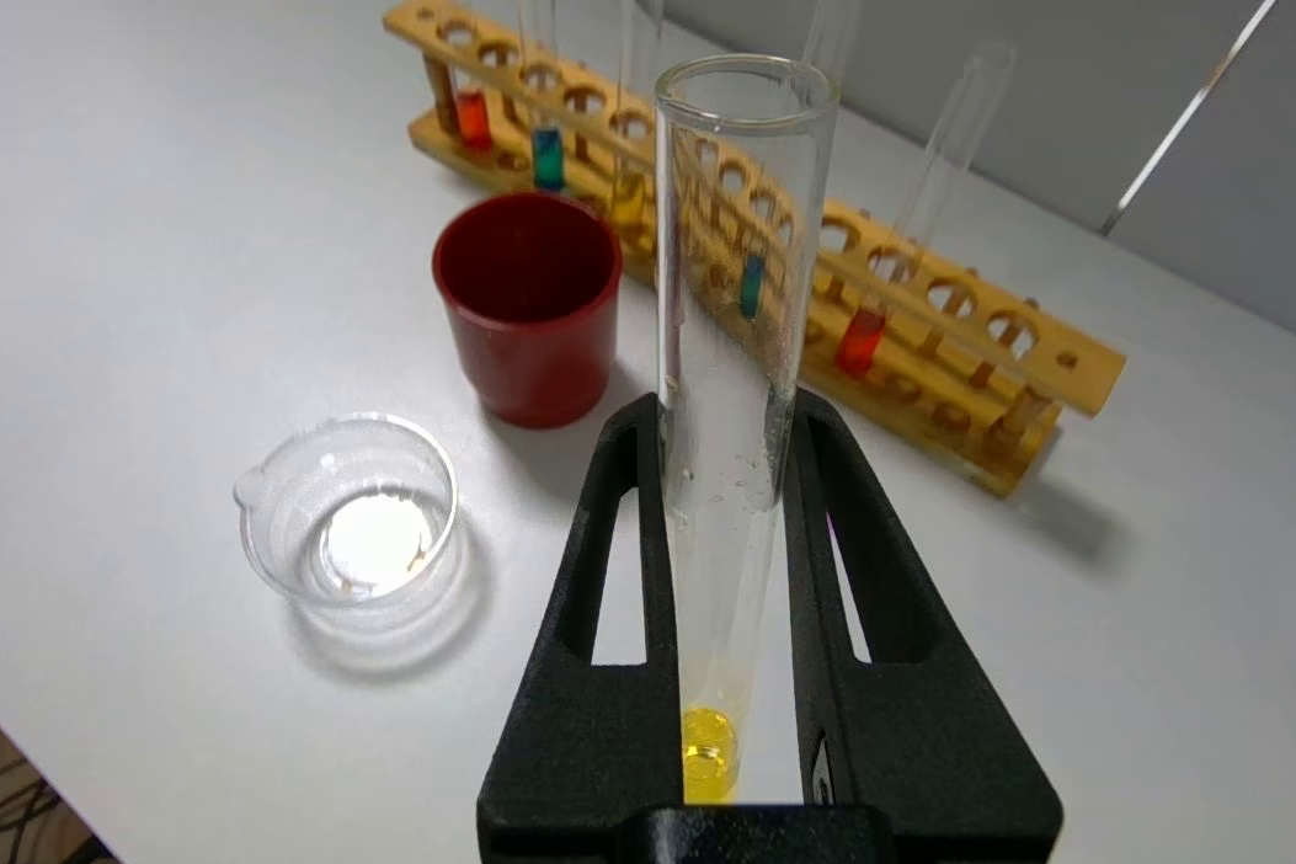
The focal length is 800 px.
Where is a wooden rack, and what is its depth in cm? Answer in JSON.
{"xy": [990, 416], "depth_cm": 40.9}
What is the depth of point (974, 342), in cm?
34.2
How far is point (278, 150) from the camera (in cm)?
50.0
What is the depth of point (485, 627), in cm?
35.2
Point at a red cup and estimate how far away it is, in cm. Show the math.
Location: (526, 262)
Opposite edges: (505, 195), (576, 419)
Apparent span = √((576 − 505)² + (419 − 195)²) = 235 px
Real span ≈ 11.0 cm
Distance from the camera = focal length × real span ÷ apparent span = 800 × 11.0 ÷ 235 = 37.4 cm
